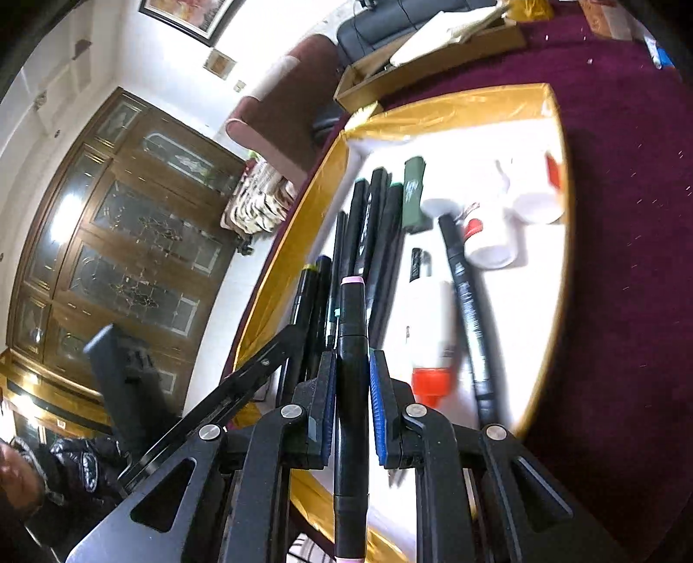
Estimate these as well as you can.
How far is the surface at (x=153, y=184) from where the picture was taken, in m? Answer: 2.220 meters
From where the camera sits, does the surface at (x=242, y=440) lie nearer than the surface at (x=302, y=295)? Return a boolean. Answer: true
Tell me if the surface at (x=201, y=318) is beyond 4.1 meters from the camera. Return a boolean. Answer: false
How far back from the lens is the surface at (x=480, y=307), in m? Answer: 0.128 meters
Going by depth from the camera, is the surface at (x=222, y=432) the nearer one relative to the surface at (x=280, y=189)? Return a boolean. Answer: true
